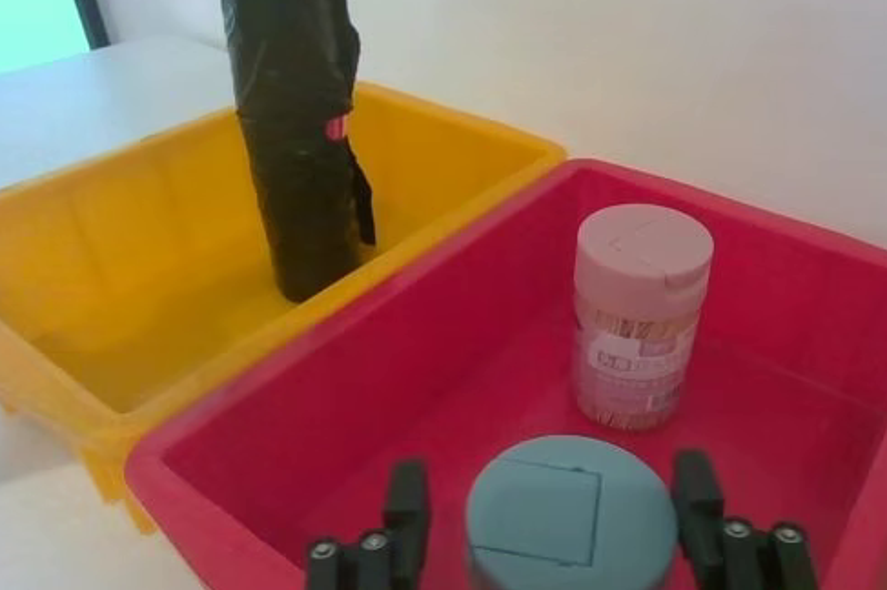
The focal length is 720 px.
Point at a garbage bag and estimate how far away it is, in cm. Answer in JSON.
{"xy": [292, 106], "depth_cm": 29.5}
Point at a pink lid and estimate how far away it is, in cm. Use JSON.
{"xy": [643, 255], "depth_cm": 25.3}
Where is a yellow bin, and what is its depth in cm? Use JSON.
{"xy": [101, 270], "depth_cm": 34.5}
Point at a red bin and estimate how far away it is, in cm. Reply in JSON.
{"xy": [793, 397], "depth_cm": 30.9}
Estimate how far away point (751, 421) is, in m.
0.30
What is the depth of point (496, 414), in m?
0.30
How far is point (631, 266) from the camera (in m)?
0.25
